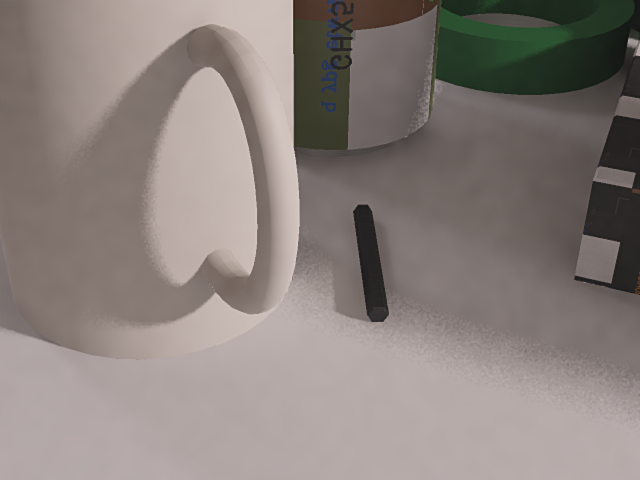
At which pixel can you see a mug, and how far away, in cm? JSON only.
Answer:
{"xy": [147, 170], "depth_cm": 25.0}

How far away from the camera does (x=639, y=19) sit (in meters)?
0.473

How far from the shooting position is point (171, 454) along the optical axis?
0.254 metres

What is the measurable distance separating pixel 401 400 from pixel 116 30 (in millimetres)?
121

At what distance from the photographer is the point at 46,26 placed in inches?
9.04

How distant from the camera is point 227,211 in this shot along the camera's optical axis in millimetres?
268

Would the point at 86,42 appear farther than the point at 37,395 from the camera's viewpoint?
No

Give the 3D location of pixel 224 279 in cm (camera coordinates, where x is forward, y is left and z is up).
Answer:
(26.5, 2.5, -1.0)

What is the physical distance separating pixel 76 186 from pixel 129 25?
0.152ft

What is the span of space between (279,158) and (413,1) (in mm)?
150

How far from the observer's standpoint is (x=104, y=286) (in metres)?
0.270

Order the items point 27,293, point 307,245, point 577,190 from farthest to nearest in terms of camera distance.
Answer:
point 577,190, point 307,245, point 27,293

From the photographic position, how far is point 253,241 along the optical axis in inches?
11.04

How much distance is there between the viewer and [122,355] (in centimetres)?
28.3

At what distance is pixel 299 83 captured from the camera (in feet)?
1.178

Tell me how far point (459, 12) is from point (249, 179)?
26.1 centimetres

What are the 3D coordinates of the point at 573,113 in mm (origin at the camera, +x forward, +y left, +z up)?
(412, -104, 52)

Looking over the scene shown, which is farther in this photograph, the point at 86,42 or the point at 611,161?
the point at 611,161
